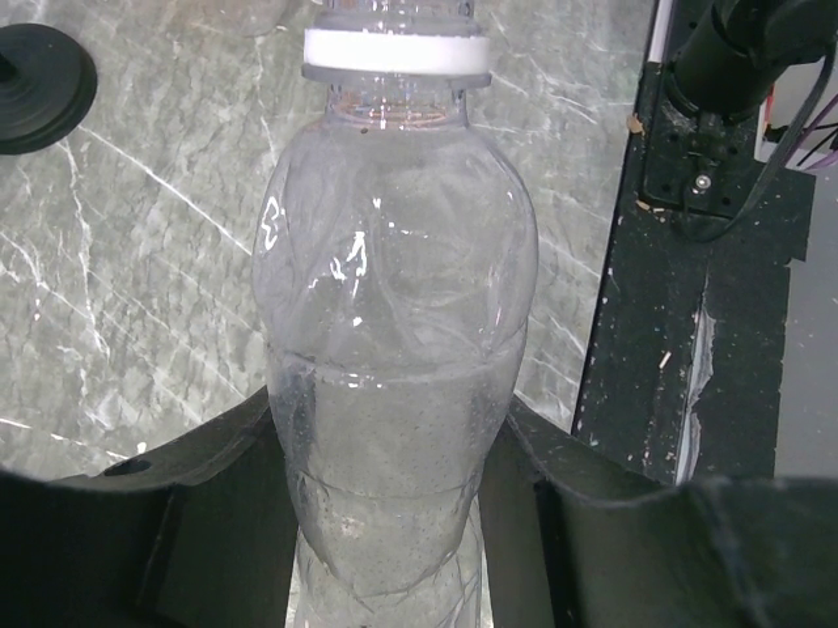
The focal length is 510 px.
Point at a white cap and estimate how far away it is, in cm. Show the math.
Position in the image: (394, 52)
Edge pixels: (304, 49), (487, 57)
Span in the image = sqrt((487 - 304)^2 + (57 - 49)^2) = 183 px
Real span: about 3.0 cm
Depth = focal length * real span / span in the image = 510 * 3.0 / 183 = 8.4 cm
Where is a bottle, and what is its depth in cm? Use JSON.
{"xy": [397, 247], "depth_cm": 8.0}
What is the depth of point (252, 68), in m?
0.394
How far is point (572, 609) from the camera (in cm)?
6.2
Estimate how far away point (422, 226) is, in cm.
8.1
